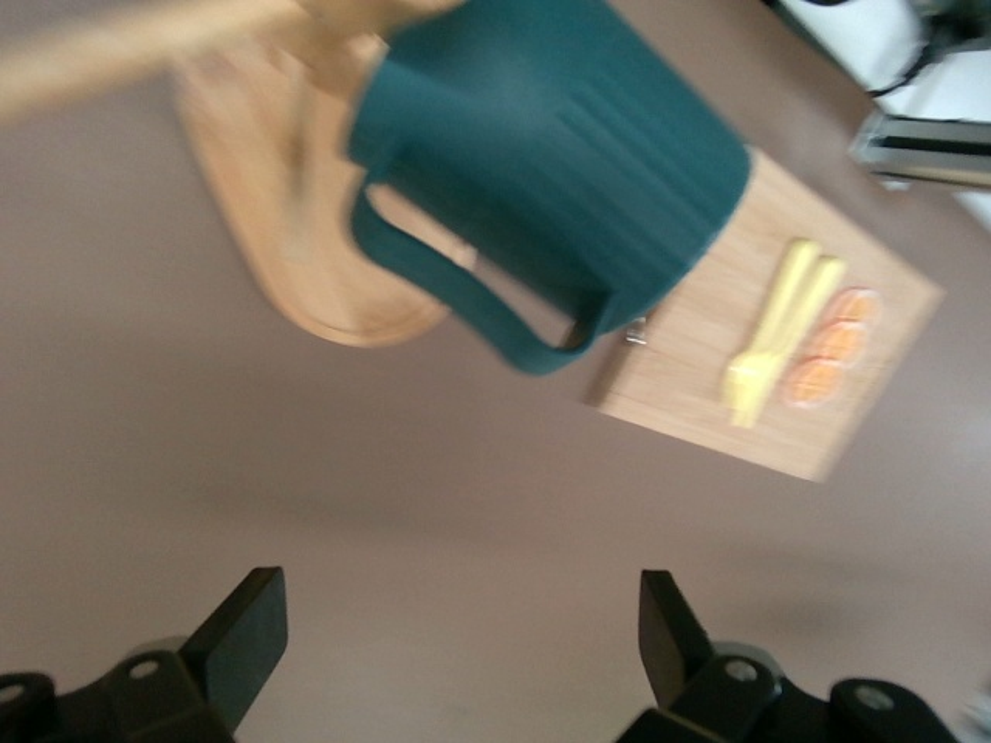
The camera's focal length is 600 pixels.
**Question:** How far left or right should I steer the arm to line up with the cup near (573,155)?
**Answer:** Around 2.8 cm right.

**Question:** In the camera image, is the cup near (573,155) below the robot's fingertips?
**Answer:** No.

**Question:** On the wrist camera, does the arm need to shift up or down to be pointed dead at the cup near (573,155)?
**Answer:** Up, in its own frame.

